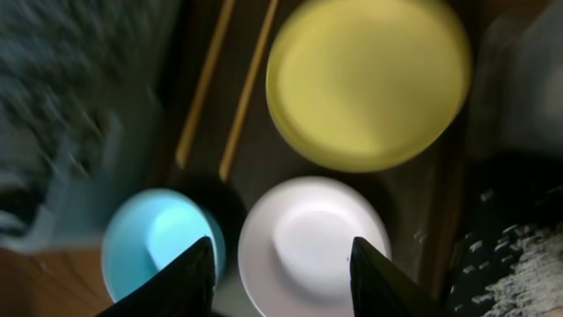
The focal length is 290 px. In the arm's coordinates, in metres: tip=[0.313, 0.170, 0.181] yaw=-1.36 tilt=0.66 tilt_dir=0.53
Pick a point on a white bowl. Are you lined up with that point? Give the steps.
White bowl: at (308, 218)
Spot straight below the gripper: (325, 230)
Gap right in the image ≈ -0.015 m
Gap up in the image ≈ 0.010 m
Image right, in the arm's axes = (cos(yaw), sin(yaw)) = (cos(-1.36), sin(-1.36)) = (0.209, -0.978)
Image up, in the arm's axes = (-sin(yaw), cos(yaw)) = (0.978, 0.209)
Move = gap right × image right + gap up × image up = -0.015 × (0.209, -0.978) + 0.010 × (0.978, 0.209) = (0.007, 0.017) m
Target = tip + move = (0.313, 0.170) + (0.007, 0.017) = (0.320, 0.187) m
Length of the move = √(0.007² + 0.017²) = 0.018 m
Lined up (within 0.02 m)? 0.018 < 0.02, so yes
